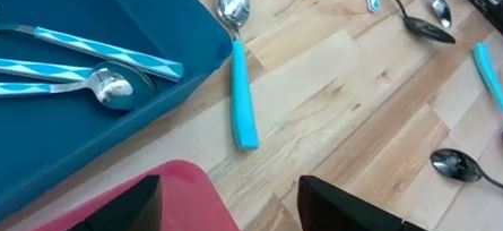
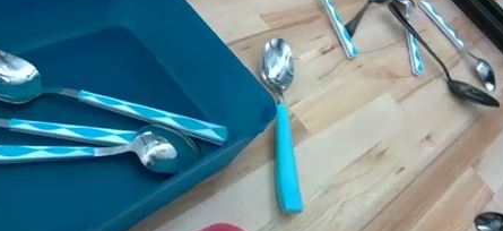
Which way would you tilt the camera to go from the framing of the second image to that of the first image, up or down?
down

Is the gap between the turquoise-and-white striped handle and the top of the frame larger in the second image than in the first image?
yes

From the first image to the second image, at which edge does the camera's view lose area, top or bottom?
bottom

